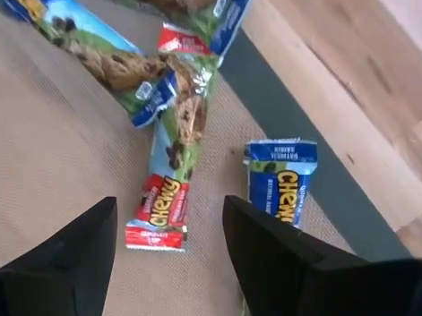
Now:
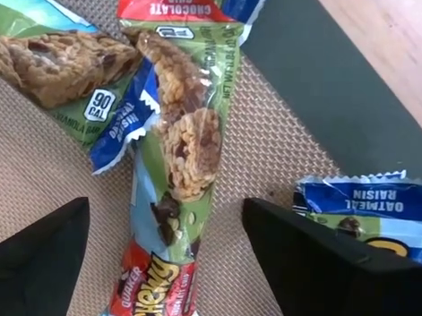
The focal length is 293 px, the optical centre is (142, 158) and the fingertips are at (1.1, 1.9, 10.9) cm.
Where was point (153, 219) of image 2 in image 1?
[166, 156]
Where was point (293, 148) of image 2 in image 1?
[244, 125]
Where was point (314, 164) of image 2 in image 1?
[255, 135]
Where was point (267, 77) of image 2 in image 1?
[232, 87]
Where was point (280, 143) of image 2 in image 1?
[237, 122]
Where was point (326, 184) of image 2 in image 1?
[260, 144]
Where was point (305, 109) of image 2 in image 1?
[251, 104]
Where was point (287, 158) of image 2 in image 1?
[241, 131]
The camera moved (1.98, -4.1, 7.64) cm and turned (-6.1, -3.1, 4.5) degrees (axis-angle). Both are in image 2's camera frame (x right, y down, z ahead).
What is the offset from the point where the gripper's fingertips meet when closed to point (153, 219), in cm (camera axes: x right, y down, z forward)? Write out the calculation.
Match in image 1: (166, 156)
Lens distortion: small
Without the rotation = (166, 156) rotated by (6.1, 3.1, -4.5) degrees = (181, 122)
Shift in y = 122 - 219 = -97 px
Pixels from centre = 122 - 158 = -36 px
Depth = (focal length * move down - pixels from centre * move ahead) / shift = (293 * (-4.1) - (-36) * 7.64) / (-97) = (-1201.3 - (-275.04)) / (-97) = -926.26 / (-97) = 9.5 cm
Right of the camera = (x - centre x) * depth / focal length = (153 - 142) * 9.5 / 293 = 0.4 cm
Down from the camera = (y - centre y) * depth / focal length = (219 - 158) * 9.5 / 293 = 2.0 cm
Offset = (right, down, depth) - fingertips = (0.4, 2.0, 9.5) - (1.1, 1.9, 10.9) = (-0.7, 0.1, -1.4) cm
Between the fingers? yes
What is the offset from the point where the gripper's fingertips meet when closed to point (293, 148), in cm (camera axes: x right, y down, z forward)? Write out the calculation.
Match in image 1: (244, 125)
Lens distortion: small
Without the rotation = (244, 125) rotated by (6.1, 3.1, -4.5) degrees = (260, 83)
Shift in y = 83 - 148 = -65 px
Pixels from centre = 83 - 158 = -75 px
Depth = (focal length * move down - pixels from centre * move ahead) / shift = (293 * (-4.1) - (-75) * 7.64) / (-65) = (-1201.3 - (-573)) / (-65) = -628.3 / (-65) = 9.7 cm
Right of the camera = (x - centre x) * depth / focal length = (293 - 142) * 9.7 / 293 = 5.0 cm
Down from the camera = (y - centre y) * depth / focal length = (148 - 158) * 9.7 / 293 = -0.3 cm
Offset = (right, down, depth) - fingertips = (5.0, -0.3, 9.7) - (1.1, 1.9, 10.9) = (3.9, -2.2, -1.2) cm
Between the fingers? no
